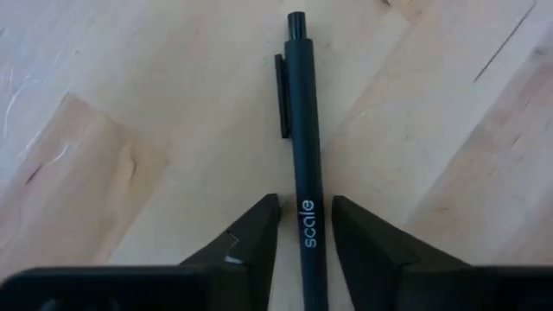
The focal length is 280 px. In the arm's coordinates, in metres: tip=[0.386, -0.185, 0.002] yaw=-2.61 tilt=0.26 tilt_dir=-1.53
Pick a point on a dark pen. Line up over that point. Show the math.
Dark pen: at (301, 155)
Going straight down, the gripper lands at: (304, 207)
Error right in the picture ≈ -0.006 m
Error up in the picture ≈ 0.022 m
Picture right, in the arm's axes = (cos(yaw), sin(yaw)) = (cos(-2.61), sin(-2.61)) = (-0.862, -0.507)
Picture up, in the arm's axes = (-sin(yaw), cos(yaw)) = (0.507, -0.862)
Move = error right × picture right + error up × picture up = -0.006 × (-0.862, -0.507) + 0.022 × (0.507, -0.862) = (0.016, -0.016) m
Goal = tip + move = (0.386, -0.185) + (0.016, -0.016) = (0.402, -0.201) m
Length of the move = √(0.016² + (-0.016)²) = 0.023 m
Lined up to begin with (within 0.02 m)? 0.023 ≥ 0.02, so no
